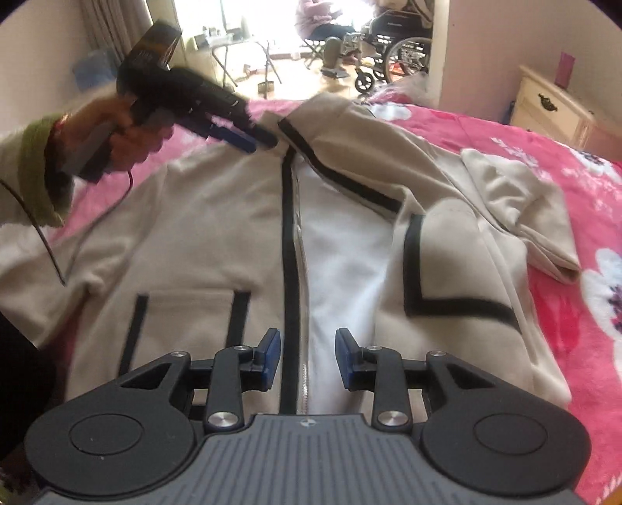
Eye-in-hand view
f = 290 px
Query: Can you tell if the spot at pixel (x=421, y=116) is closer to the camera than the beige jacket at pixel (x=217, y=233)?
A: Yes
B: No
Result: B
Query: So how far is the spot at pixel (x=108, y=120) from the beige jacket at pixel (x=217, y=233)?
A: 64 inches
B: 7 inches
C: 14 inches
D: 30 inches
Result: B
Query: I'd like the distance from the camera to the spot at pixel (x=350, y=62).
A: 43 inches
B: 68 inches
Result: B
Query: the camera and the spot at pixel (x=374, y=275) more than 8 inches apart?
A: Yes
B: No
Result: A
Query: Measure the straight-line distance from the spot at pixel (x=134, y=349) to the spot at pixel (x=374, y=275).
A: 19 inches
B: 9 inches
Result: B
